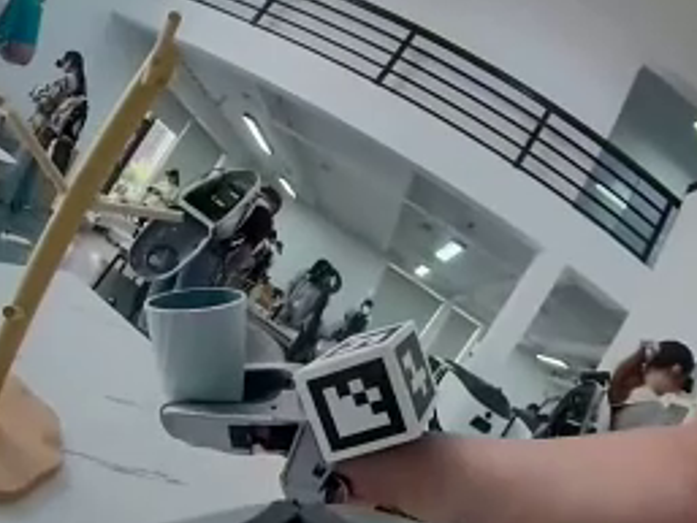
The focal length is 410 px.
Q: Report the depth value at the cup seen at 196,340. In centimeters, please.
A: About 28.9 centimeters.
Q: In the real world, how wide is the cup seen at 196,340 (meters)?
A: roughly 0.071 meters
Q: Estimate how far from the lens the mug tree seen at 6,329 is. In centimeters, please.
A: Close to 26.9 centimeters.
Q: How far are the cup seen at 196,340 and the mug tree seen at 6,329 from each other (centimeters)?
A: About 14.6 centimeters apart.
